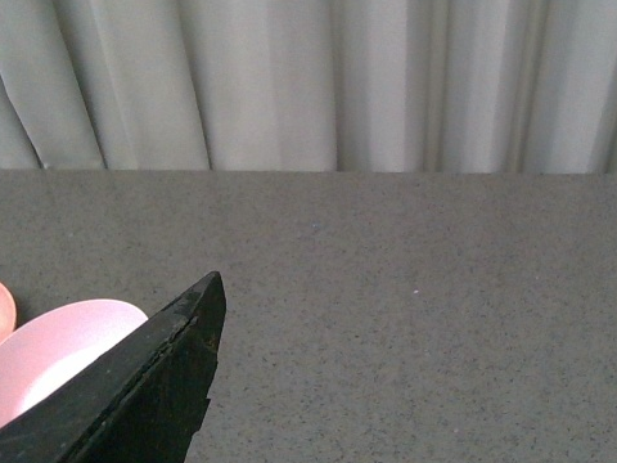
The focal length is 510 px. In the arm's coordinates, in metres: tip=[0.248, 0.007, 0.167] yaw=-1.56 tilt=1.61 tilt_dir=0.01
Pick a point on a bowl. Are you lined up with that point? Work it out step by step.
Bowl: pixel (57, 344)
Where the gripper would land if it went straight down: below the image
Error right in the image ≈ -0.282 m
Error up in the image ≈ 0.224 m
Image right, in the arm's axes = (cos(yaw), sin(yaw)) = (cos(-1.56), sin(-1.56)) = (0.011, -1.000)
Image up, in the arm's axes = (-sin(yaw), cos(yaw)) = (1.000, 0.011)
Move = error right × image right + error up × image up = -0.282 × (0.011, -1.000) + 0.224 × (1.000, 0.011) = (0.221, 0.284) m
New position = tip + move = (0.248, 0.007) + (0.221, 0.284) = (0.469, 0.291) m
Distance to move = √(0.221² + 0.284²) = 0.360 m
Lined up (within 0.02 m)? 0.360 ≥ 0.02, so no
